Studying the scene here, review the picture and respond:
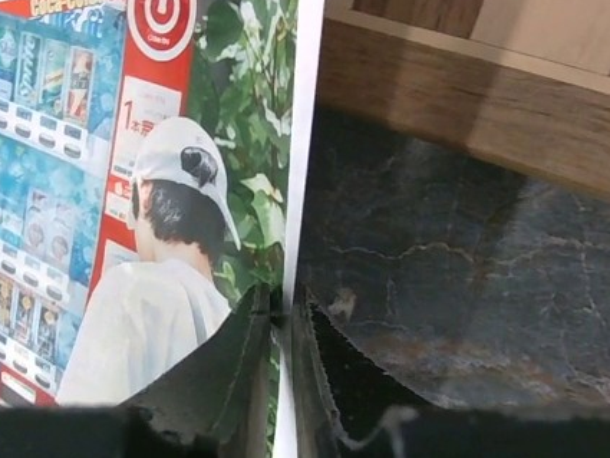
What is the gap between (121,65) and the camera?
0.18 meters

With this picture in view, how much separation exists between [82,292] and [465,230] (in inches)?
4.79

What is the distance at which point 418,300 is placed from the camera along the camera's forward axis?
0.17 metres

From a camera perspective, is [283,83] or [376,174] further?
[376,174]

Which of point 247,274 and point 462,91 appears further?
point 247,274

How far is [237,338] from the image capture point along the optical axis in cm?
10.5

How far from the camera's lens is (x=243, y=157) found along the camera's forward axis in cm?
16.3

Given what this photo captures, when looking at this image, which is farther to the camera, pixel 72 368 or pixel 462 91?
pixel 72 368

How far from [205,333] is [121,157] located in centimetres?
5.9

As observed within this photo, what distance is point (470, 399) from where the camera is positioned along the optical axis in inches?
6.65

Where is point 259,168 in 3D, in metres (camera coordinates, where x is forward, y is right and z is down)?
(0.160, -0.012, -0.016)

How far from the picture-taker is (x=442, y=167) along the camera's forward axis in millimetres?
169

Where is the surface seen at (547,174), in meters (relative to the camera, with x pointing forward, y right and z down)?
(0.135, 0.052, -0.012)

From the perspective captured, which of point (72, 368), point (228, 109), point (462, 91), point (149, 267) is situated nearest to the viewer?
point (462, 91)

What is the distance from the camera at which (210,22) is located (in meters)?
0.16

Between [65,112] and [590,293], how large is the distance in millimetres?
160

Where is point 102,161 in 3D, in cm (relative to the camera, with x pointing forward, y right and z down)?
(18.8, -6.2, -2.1)

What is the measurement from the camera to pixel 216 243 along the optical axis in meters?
0.17

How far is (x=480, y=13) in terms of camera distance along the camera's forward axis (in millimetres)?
139

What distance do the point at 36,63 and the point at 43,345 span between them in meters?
0.10

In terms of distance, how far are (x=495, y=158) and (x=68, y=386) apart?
0.517ft

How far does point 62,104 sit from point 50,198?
31mm

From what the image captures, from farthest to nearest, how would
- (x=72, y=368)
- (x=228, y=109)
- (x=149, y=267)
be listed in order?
1. (x=72, y=368)
2. (x=149, y=267)
3. (x=228, y=109)
